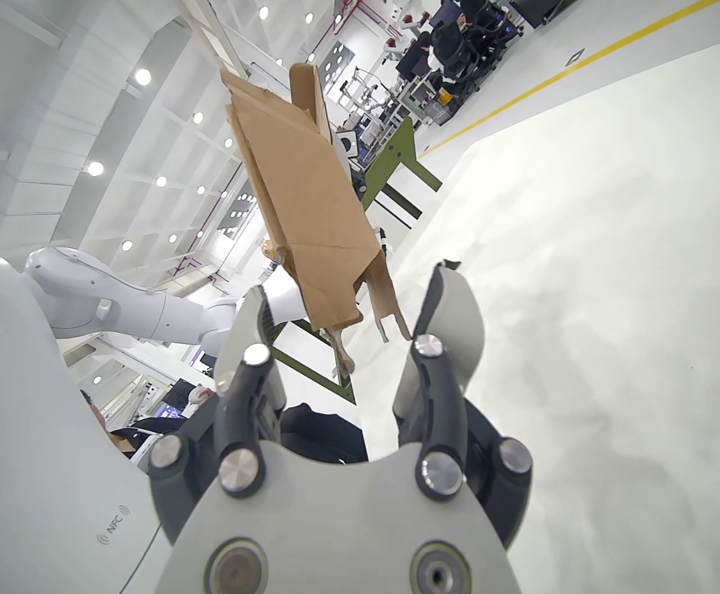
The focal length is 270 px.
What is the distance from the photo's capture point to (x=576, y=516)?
151mm

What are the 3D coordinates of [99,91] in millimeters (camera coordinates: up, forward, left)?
(2362, 3013, 2994)

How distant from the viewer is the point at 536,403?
0.698ft

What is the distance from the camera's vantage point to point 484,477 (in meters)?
0.067

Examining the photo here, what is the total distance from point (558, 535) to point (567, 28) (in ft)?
12.296

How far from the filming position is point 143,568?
22.4 centimetres

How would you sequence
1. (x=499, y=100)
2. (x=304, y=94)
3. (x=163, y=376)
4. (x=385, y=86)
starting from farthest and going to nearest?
(x=385, y=86) → (x=163, y=376) → (x=499, y=100) → (x=304, y=94)

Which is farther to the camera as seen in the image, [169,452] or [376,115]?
[376,115]

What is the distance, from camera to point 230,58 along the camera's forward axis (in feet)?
14.237

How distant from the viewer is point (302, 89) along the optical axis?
205 millimetres

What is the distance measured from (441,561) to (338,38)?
308.75 inches

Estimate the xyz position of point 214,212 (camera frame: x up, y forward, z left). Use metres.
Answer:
(1.681, 6.126, 3.074)

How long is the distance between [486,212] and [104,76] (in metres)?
4.678

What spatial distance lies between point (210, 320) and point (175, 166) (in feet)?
19.185

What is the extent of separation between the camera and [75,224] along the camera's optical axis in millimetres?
3684

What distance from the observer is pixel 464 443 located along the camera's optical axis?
0.213 feet

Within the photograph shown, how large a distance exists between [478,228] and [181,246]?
22.841 feet

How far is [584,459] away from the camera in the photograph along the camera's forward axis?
16.5 cm

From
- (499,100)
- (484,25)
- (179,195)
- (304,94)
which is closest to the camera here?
(304,94)

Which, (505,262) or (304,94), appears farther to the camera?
(505,262)

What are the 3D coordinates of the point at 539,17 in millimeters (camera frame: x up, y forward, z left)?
(3003, 2681, -2131)

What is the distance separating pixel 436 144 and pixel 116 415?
6.303m

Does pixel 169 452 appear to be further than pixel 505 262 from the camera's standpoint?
No
